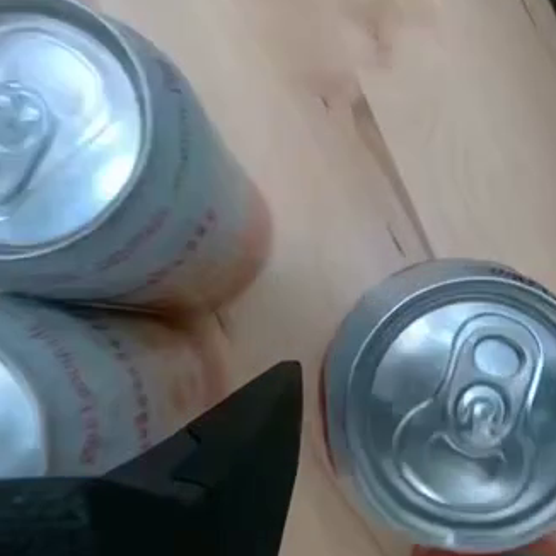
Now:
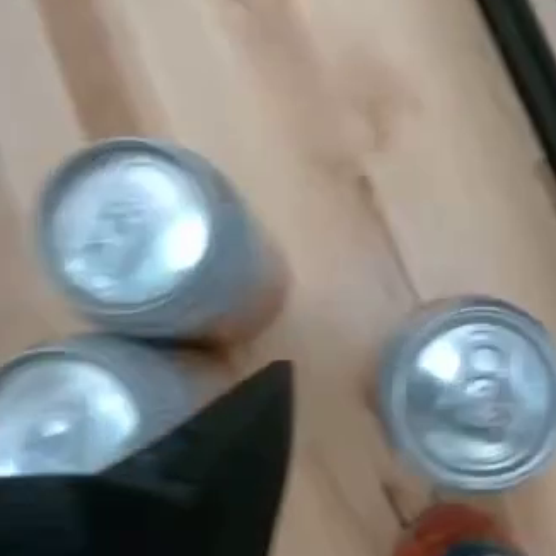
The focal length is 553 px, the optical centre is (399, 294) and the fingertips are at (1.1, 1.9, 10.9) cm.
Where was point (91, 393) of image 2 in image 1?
out of view
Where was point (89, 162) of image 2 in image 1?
out of view
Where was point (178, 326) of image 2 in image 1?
[103, 283]
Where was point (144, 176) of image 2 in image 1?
[43, 49]
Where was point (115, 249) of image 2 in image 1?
out of view
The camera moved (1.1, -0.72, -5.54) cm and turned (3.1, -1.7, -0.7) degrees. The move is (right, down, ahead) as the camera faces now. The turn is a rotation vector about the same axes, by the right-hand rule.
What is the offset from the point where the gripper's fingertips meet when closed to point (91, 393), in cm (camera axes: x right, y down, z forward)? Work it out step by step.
Match in image 1: out of view, so can't triangulate
Estimated depth ≈ 15.9 cm
Right of the camera ≈ -9.0 cm
Down from the camera ≈ 2.9 cm
Offset = (right, down, depth) - fingertips = (-9.0, 2.9, 15.9) - (1.1, 1.9, 10.9) = (-10.1, 1.0, 5.0) cm
Between the fingers? no
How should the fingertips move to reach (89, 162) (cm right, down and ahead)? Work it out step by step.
Match in image 1: out of view, so can't triangulate
Estimated depth ≈ 16.8 cm
Right of the camera = (x - centre x) × depth / focal length = (89 - 399) × 16.8 / 553 = -9.4 cm
Down from the camera = (y - centre y) × depth / focal length = (162 - 294) × 16.8 / 553 = -4.0 cm
Offset = (right, down, depth) - fingertips = (-9.4, -4.0, 16.8) - (1.1, 1.9, 10.9) = (-10.5, -5.9, 5.9) cm
Between the fingers? no
